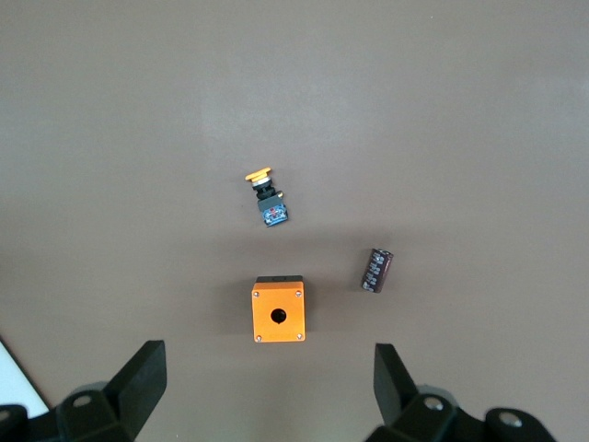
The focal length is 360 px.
Q: What's the camera's distance to the orange cube at pixel (x=278, y=310)?
A: 50.9 centimetres
Q: What's the camera's distance to the spot at (x=271, y=239)?
A: 54.4 centimetres
Q: What's the camera's distance to the spot at (x=523, y=249)?
A: 54.4 centimetres
Q: What's the camera's distance to the spot at (x=195, y=392)?
A: 58.6 centimetres
Q: What's the camera's distance to the spot at (x=264, y=23)?
A: 49.4 centimetres
Q: What's the camera's distance to the spot at (x=91, y=167)?
A: 52.7 centimetres
